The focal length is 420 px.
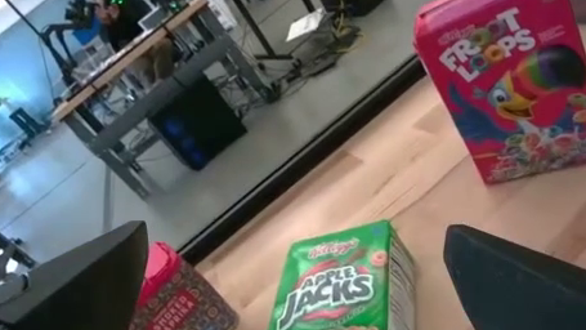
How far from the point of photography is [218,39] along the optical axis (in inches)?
112.79

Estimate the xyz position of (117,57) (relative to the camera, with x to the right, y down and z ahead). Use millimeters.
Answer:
(-1160, -712, 2669)

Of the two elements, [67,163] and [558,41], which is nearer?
[558,41]

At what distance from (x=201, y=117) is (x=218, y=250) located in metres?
2.414

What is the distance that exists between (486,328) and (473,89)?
192 millimetres

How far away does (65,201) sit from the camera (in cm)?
371.2

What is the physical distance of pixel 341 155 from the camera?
16.69 inches

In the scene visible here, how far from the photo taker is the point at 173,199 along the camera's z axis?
2.638 m

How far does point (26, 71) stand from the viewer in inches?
152.86

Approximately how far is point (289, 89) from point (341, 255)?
113.68 inches

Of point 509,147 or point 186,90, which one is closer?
point 509,147

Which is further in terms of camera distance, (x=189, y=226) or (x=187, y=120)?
(x=187, y=120)

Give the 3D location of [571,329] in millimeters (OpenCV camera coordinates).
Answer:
(46, 28, 73)

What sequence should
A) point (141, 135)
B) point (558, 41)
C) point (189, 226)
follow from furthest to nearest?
1. point (141, 135)
2. point (189, 226)
3. point (558, 41)

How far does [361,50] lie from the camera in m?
2.917

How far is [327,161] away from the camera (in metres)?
0.428

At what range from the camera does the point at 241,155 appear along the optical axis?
263.9 centimetres

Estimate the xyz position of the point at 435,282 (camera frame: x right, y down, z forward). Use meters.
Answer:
(0.087, 0.073, 0.263)

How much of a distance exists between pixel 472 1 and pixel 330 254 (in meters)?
0.167

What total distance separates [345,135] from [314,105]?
7.310 feet

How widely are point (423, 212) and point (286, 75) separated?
2.902m

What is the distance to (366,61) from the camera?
2725 millimetres

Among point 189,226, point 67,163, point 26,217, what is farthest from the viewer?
point 67,163
